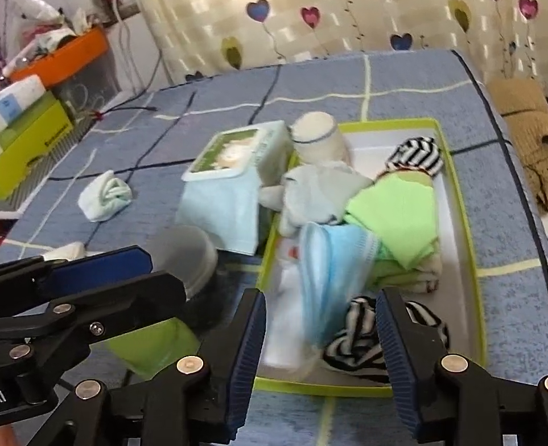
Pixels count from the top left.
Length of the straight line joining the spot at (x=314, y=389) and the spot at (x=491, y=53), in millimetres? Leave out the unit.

689

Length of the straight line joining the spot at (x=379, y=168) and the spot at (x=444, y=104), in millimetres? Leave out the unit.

156

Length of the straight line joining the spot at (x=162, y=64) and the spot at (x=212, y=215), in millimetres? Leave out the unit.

604

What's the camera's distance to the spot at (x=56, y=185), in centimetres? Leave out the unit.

57.1

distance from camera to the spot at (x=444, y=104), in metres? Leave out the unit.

0.401

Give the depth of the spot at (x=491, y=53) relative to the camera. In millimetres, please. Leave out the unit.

540

